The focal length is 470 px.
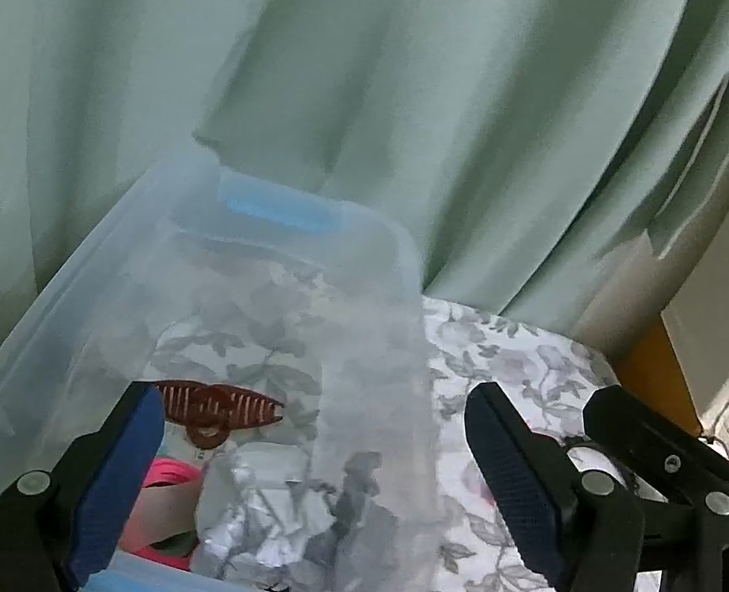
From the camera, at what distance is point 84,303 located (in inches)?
9.67

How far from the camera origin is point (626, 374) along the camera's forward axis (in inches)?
23.40

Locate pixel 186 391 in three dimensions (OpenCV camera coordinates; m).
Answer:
(-0.134, 0.075, 0.334)

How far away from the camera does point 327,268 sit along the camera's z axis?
0.391 m

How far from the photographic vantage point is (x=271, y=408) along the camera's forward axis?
1.247 feet

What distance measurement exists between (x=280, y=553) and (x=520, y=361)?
445mm

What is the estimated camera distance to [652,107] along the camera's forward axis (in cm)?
38.9

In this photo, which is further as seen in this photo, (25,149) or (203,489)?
(25,149)

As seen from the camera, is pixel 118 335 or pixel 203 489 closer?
pixel 203 489

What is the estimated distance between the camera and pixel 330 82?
39.0cm

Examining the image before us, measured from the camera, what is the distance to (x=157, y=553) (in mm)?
185

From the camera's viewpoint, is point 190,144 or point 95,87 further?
point 190,144

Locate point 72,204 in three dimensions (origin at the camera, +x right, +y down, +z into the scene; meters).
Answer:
(-0.291, -0.089, 0.398)

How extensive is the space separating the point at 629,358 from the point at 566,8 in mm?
468

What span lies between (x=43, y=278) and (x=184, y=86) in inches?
9.99

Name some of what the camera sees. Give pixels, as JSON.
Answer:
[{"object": "clear container", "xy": [391, 290]}]

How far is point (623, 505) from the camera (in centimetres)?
7.0

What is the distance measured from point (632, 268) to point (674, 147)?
19.5cm
